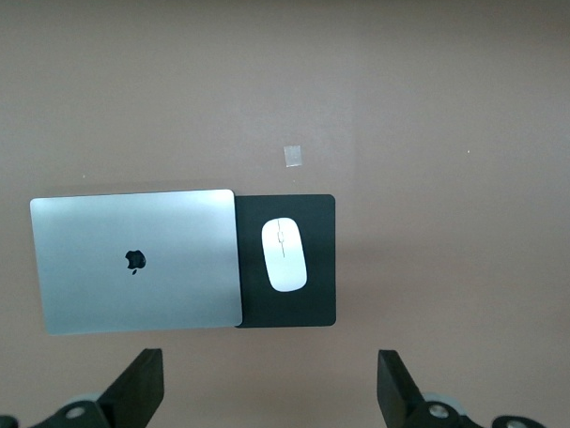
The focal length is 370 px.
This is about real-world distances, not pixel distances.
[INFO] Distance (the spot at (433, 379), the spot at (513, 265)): 223 mm.
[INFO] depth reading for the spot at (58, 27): 530 mm.
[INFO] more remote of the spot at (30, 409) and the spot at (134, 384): The spot at (30, 409).
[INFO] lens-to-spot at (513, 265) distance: 557 mm.
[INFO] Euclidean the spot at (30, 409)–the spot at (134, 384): 637 mm.
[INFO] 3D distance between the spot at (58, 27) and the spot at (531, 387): 913 mm.
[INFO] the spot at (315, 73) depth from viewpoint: 533 mm.
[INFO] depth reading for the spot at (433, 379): 575 mm.
